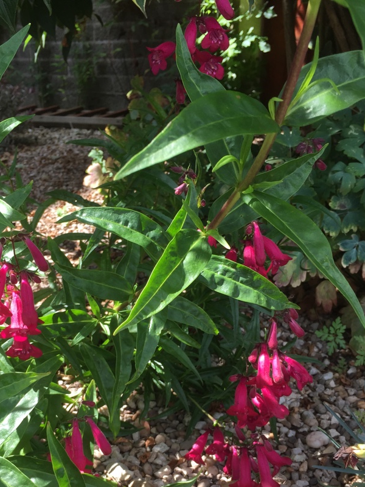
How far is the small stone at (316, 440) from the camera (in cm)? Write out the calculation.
Endpoints: (305, 440), (329, 440)
Physical size ~ 2.5 cm
Size in pixels = 329 - 305 = 24 px
Focal length ~ 630 px
Distance from the camera = focal length * physical size / size in pixels = 630 * 2.5 / 24 = 65.6 cm
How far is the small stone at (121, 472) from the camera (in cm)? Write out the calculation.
Endpoints: (106, 472), (133, 472)
Physical size ~ 2.6 cm
Size in pixels = 133 - 106 = 27 px
Distance from the camera = focal length * physical size / size in pixels = 630 * 2.6 / 27 = 60.7 cm
